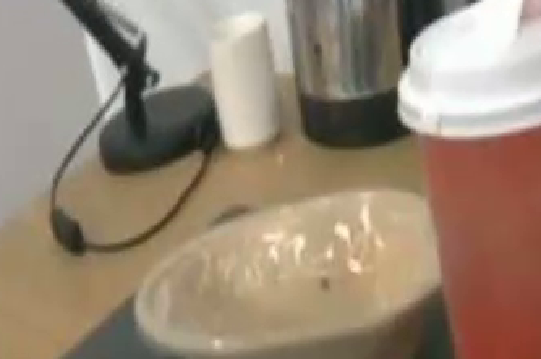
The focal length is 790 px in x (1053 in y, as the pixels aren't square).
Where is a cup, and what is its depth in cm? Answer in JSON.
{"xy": [240, 41], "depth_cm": 82.1}
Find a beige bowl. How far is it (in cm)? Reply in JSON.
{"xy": [263, 340], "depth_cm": 47.4}
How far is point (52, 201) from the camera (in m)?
0.887
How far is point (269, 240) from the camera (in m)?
0.585
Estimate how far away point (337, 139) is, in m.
0.803
